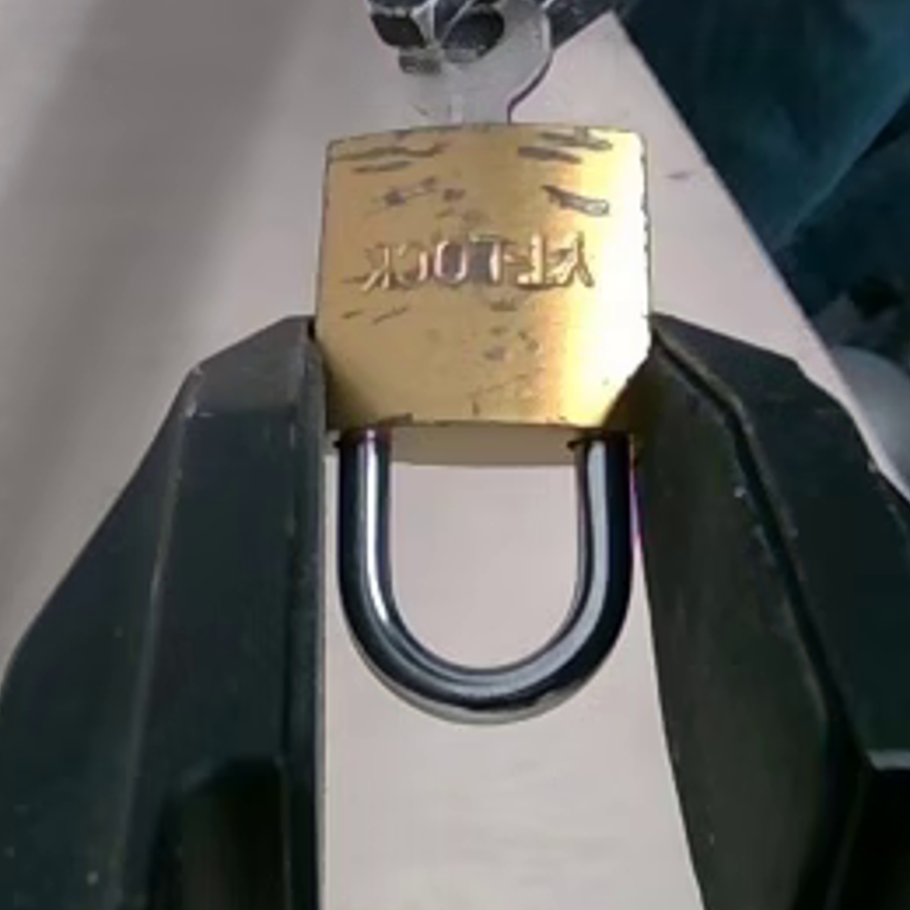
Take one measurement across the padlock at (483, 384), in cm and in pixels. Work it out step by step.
Actual size ~ 3.9 cm
Opposite edges: (483, 127), (483, 719)
Size in pixels = 719 - 127 = 592 px
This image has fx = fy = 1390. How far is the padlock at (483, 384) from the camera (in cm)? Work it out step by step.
Distance = focal length * actual size / size in pixels = 1390 * 3.9 / 592 = 9.2 cm
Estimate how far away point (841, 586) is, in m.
0.066
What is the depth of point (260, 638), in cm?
6.6
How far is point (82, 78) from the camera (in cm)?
23.3
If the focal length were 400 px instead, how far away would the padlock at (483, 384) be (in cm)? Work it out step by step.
Distance = focal length * actual size / size in pixels = 400 * 3.9 / 592 = 2.6 cm
